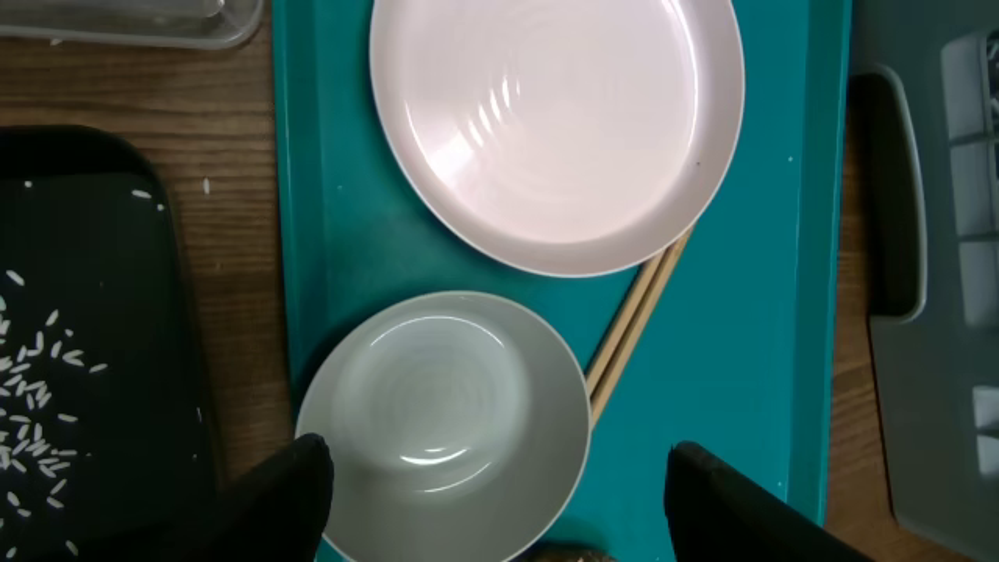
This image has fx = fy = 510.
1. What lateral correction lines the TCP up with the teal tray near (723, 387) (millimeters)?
131 mm right
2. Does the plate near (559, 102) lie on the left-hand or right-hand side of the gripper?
right
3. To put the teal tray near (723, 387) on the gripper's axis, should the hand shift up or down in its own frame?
down
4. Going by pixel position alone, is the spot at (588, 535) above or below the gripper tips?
below
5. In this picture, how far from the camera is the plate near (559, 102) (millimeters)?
246 mm
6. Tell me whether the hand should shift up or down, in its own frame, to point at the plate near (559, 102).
up
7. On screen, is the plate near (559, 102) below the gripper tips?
no
